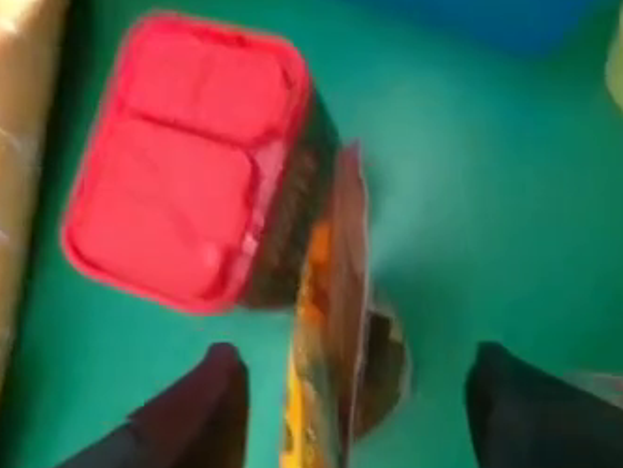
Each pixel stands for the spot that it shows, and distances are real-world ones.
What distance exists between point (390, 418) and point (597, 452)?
142 millimetres

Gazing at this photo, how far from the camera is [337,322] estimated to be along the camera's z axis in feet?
0.32

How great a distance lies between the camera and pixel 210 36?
142mm

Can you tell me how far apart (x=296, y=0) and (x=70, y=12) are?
0.304 feet

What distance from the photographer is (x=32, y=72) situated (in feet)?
0.70

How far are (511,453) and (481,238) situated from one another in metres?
0.12

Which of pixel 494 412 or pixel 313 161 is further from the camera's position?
pixel 313 161

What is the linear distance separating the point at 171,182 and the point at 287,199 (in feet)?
0.09

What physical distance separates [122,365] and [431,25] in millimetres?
166

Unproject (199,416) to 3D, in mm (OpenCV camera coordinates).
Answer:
(-14, 23, 74)

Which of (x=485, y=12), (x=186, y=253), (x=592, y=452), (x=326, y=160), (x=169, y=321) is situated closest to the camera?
(x=592, y=452)

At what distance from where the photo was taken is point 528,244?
20.0 centimetres

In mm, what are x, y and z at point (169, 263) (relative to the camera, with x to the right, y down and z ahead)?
(-32, 7, 136)

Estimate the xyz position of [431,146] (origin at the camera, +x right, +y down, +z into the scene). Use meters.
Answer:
(0.041, -0.030, 0.211)

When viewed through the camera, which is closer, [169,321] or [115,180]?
[115,180]

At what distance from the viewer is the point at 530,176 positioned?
203 millimetres

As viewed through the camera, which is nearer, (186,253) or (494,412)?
(494,412)

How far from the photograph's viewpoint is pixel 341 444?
92mm

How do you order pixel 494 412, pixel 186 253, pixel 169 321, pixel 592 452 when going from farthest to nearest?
pixel 169 321 → pixel 186 253 → pixel 494 412 → pixel 592 452

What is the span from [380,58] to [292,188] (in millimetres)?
95

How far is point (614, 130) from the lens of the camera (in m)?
0.20

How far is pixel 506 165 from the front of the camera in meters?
0.20

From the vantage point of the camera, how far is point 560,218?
0.20 m
